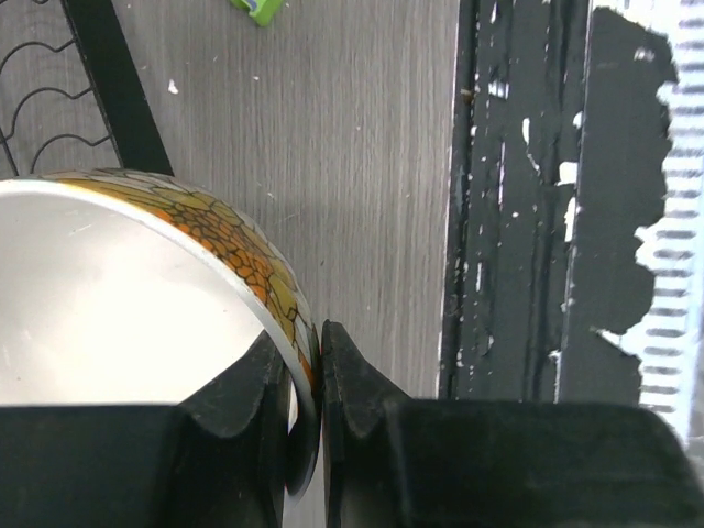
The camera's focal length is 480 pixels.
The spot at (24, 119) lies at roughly 32.8 cm from the camera.
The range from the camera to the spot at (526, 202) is 28.8 cm.
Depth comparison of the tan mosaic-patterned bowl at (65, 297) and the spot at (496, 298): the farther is the spot at (496, 298).
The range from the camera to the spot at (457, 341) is 30.6 cm.
